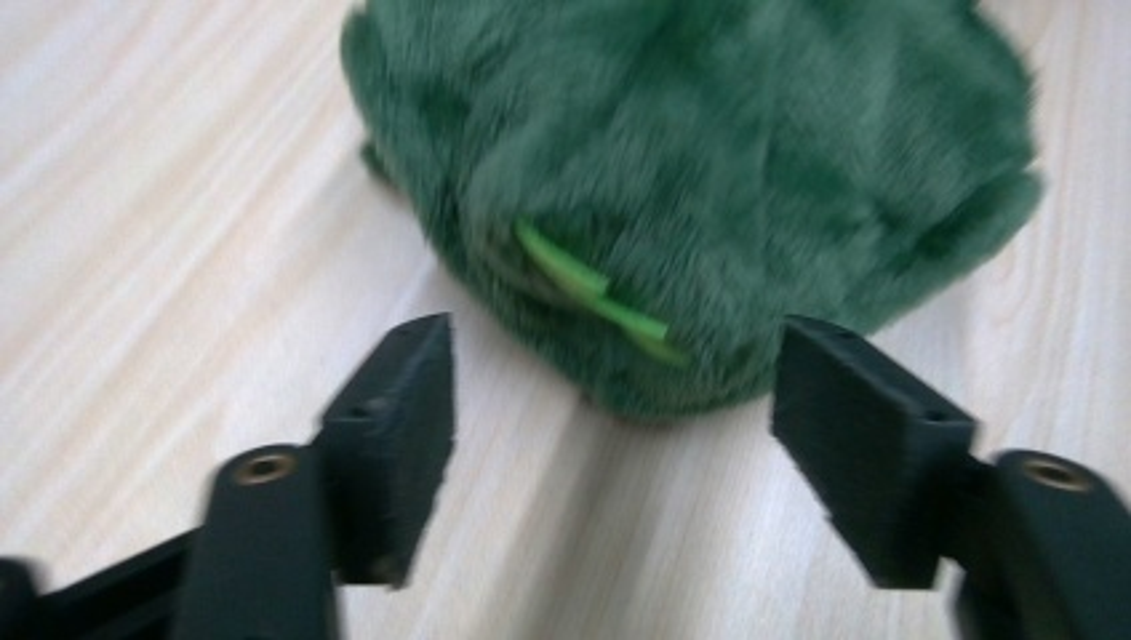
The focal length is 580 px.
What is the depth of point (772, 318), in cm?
11.6
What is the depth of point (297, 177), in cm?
18.2
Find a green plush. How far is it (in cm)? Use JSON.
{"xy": [689, 169], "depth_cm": 11.6}
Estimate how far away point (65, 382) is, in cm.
15.4
